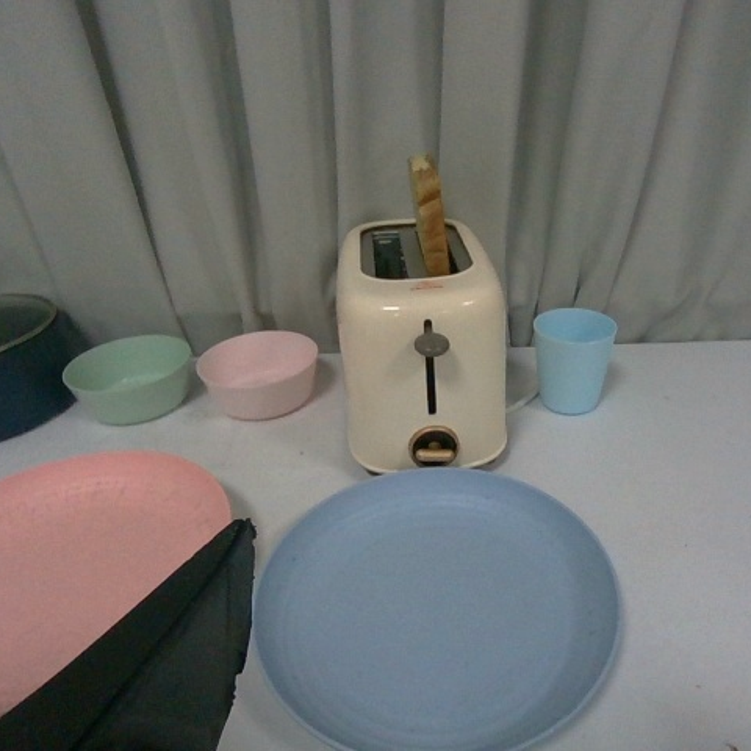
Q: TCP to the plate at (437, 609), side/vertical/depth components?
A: Left by 6mm, then down by 256mm, then forward by 197mm.
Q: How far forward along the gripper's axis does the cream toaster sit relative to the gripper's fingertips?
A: 307mm.
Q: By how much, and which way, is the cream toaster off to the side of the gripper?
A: Left by 15mm.
